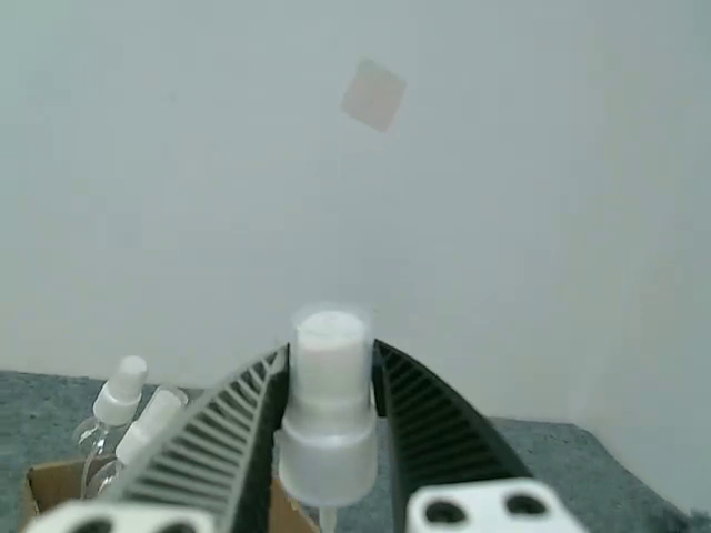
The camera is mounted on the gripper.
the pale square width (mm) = 58
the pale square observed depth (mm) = 525
